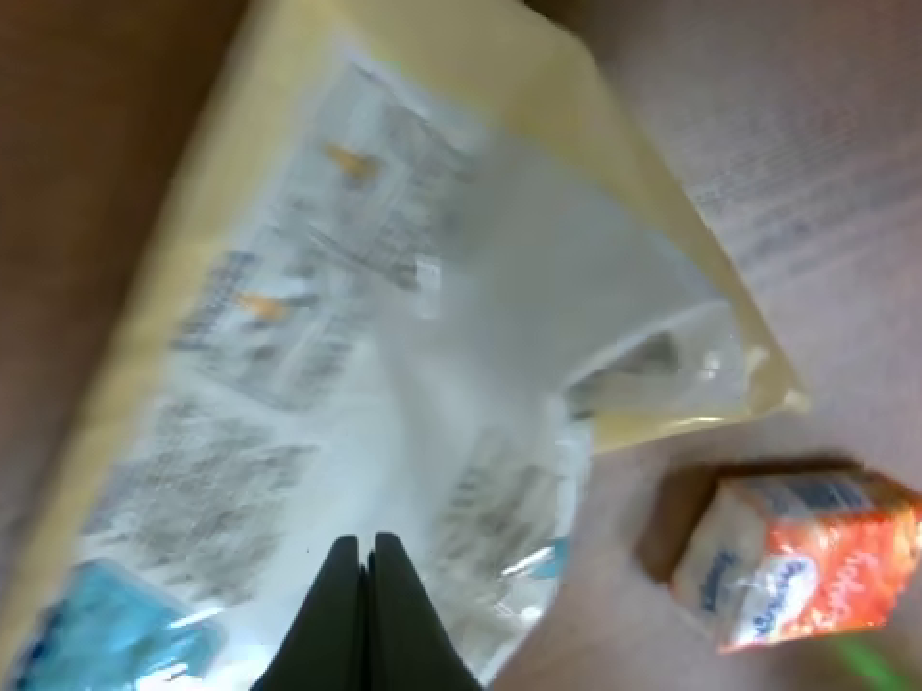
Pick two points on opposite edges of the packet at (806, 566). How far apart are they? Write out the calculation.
Physical span ≈ 5.7 cm
Endpoints: (791, 468), (818, 635)
Apparent span = √((818 − 791)² + (635 − 468)²) = 169 px
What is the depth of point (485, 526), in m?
0.129
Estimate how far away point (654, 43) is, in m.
0.140
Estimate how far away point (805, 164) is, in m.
0.164
